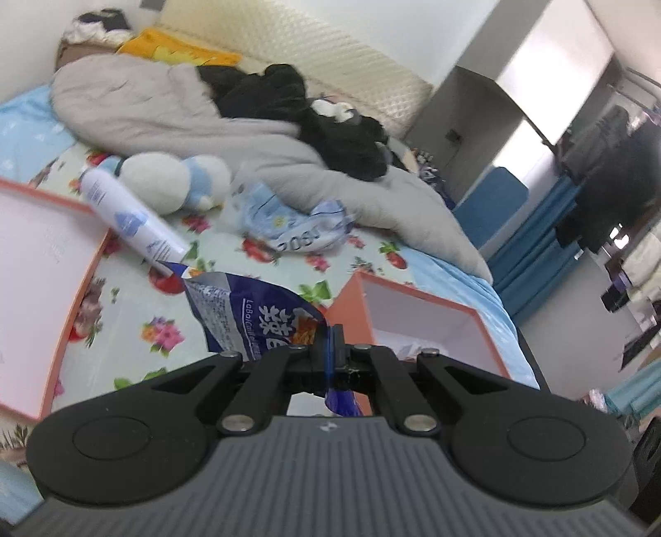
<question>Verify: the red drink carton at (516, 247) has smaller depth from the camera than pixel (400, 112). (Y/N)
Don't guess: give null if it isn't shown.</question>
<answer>null</answer>
